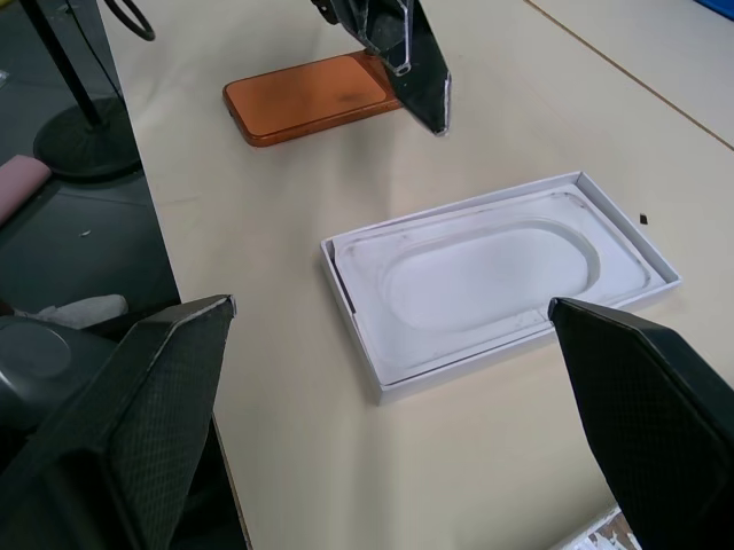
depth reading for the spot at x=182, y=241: 28.3 centimetres
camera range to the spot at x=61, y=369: 36.7 centimetres
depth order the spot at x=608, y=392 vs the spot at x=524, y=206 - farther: The spot at x=524, y=206
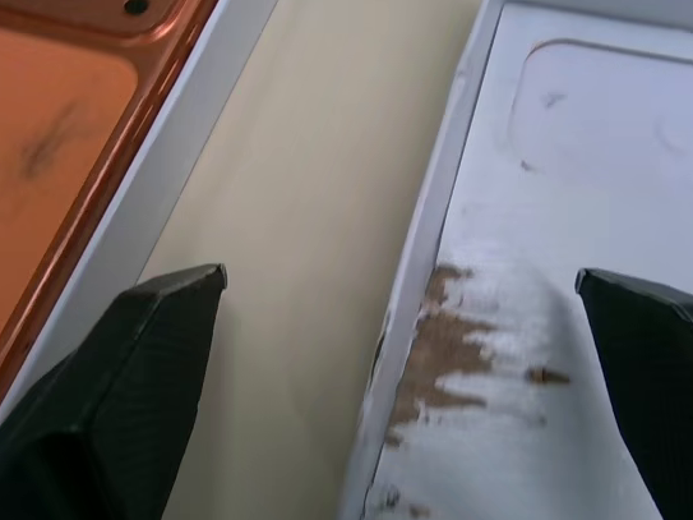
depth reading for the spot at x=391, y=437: 9.8 centimetres
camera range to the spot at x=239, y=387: 10.6 centimetres
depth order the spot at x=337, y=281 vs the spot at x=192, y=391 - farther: The spot at x=337, y=281
